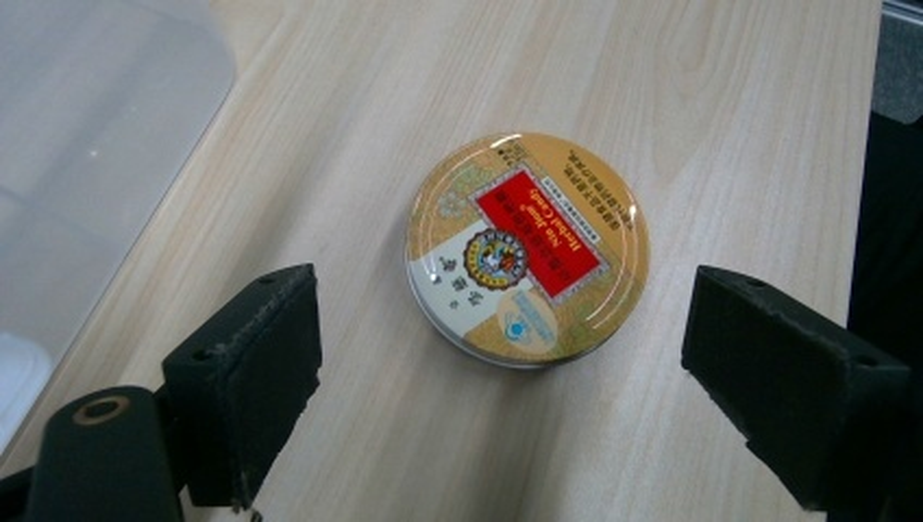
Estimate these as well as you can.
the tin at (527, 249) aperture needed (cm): 7
